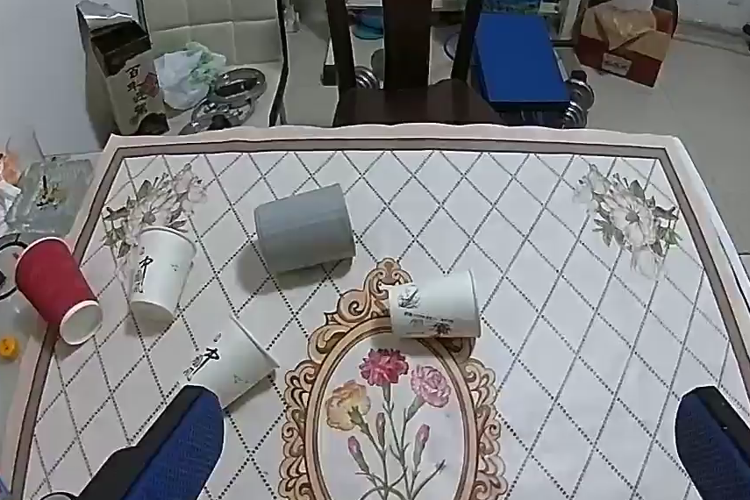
Keeping the red cup at pixel x=51, y=278 where it is, which way must the white paper cup at pixel x=441, y=306 be moved to reach it, right or left? Return JSON. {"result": "left"}
Estimate the width of the white paper cup at pixel x=441, y=306: is it below 0.08 m? Return JSON. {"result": true}
